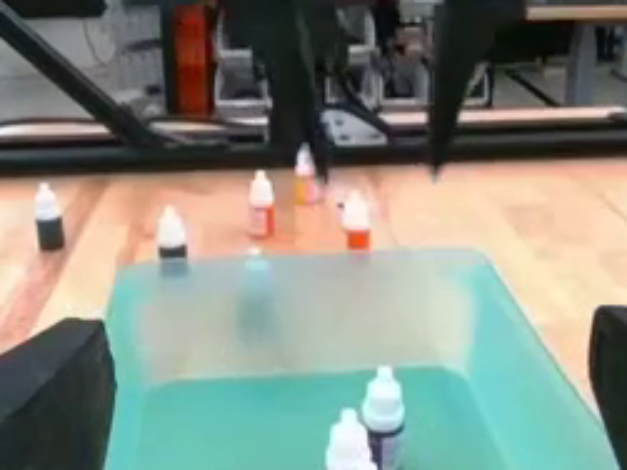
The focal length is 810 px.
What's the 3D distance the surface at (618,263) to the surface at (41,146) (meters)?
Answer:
0.519 m
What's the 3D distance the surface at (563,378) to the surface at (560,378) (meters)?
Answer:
0.002 m
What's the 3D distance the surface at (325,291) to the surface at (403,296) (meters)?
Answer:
0.040 m
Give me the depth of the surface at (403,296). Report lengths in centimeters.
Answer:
41.8 cm
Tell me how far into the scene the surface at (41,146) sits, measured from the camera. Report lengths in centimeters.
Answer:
75.7 cm
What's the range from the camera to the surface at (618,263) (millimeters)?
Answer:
548 mm
